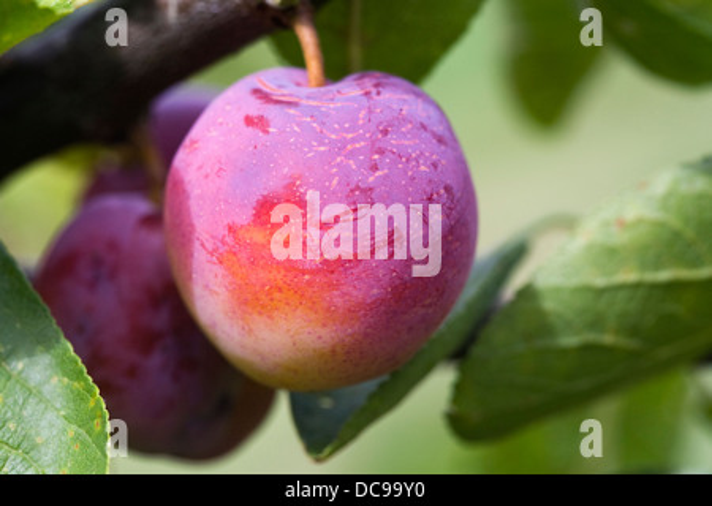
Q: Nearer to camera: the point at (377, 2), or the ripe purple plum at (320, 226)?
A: the ripe purple plum at (320, 226)
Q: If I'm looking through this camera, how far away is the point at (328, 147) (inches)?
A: 8 in
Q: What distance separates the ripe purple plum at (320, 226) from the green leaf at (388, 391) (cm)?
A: 4 cm
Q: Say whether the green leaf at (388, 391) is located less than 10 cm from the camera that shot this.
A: no
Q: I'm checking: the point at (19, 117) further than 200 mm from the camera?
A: yes
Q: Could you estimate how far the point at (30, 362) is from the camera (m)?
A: 0.21 m
